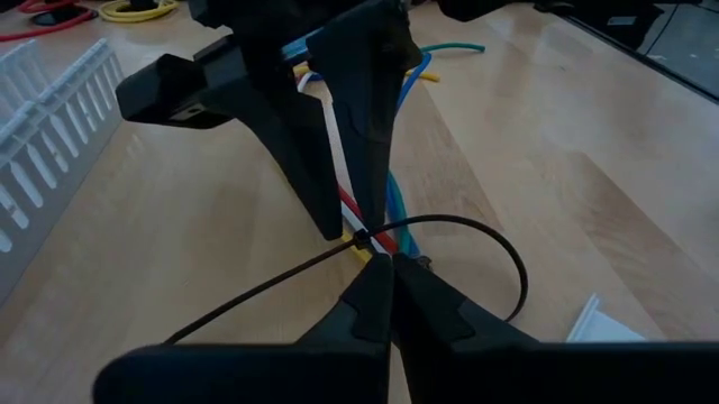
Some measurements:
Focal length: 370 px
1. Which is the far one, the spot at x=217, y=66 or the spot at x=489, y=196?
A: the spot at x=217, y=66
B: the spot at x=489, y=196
B
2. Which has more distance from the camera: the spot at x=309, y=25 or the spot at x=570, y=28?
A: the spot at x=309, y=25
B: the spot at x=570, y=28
B
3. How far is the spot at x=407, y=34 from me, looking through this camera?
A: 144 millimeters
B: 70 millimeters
A
